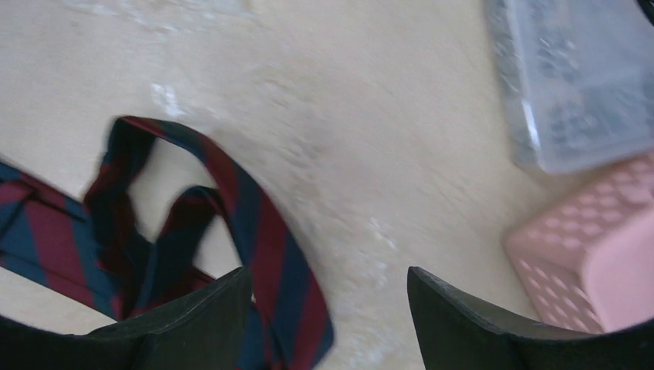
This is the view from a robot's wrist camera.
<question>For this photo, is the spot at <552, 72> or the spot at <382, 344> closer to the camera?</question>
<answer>The spot at <552, 72></answer>
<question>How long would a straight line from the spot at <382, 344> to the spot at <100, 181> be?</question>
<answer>8.3 inches</answer>
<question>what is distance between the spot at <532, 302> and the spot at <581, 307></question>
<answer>3.0 inches</answer>
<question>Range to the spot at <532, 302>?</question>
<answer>9.9 inches</answer>
